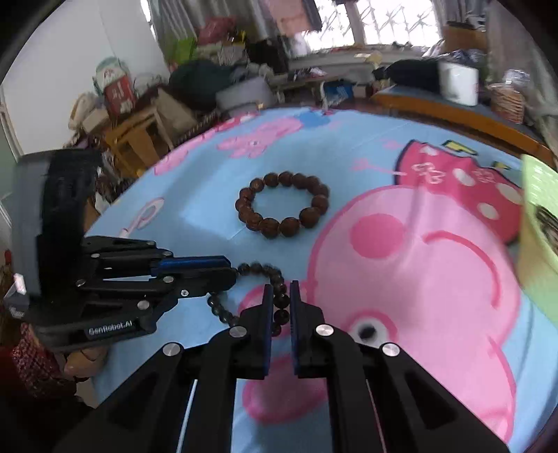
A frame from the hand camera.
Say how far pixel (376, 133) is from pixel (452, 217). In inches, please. The distance is about 7.8 in.
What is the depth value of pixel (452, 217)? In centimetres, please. 13.7 cm.
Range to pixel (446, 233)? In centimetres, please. Roughly 13.0 cm.
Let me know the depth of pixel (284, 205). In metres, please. Pixel (284, 205) sits about 0.203 m away.
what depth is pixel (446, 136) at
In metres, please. Roughly 0.240 m from the viewpoint.
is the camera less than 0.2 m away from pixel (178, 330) Yes
